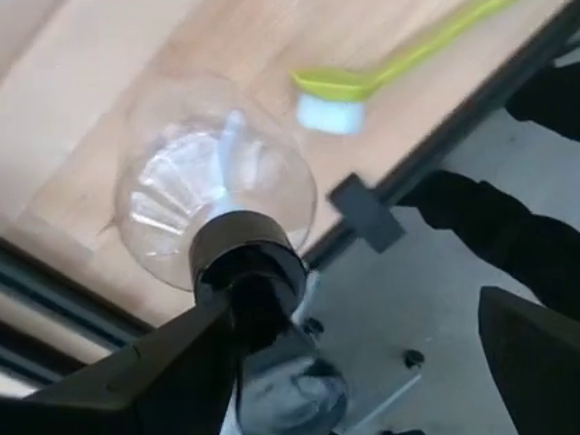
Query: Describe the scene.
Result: A wooden tabletop with dark edging is seen from above at a tilt, with a clear, round, see-through object and a green-handled brush with pale bristles on it. A glossy black object is in the foreground near dark gripper parts. A grey floor is visible beyond the table's edge.
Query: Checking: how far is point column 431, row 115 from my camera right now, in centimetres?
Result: 28.6
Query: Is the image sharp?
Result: No, it's somewhat blurry
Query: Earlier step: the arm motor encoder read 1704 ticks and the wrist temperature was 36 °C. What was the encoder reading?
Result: 1704 ticks
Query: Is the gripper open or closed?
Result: Open, with its fingers apart
